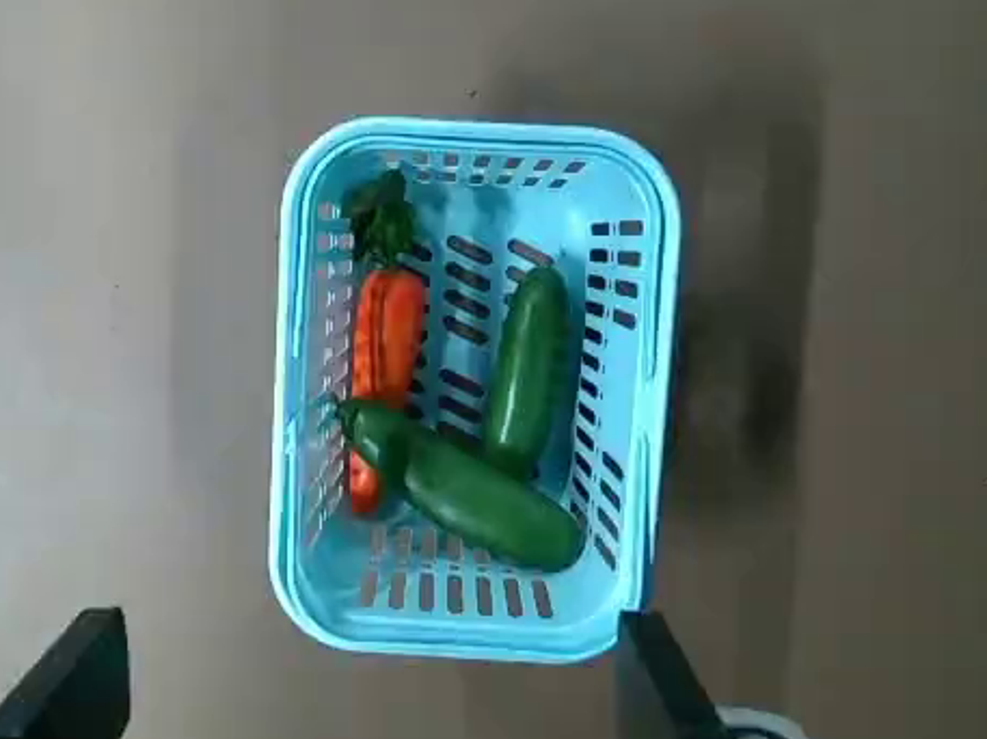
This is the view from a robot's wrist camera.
Query: left shift needed to align gripper with the basket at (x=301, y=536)? Reply YES or NO.
Result: YES
Query: If the hand keeps moving straight where it points, how far until the fingertips are level with the basket?
Result: 28.2 cm
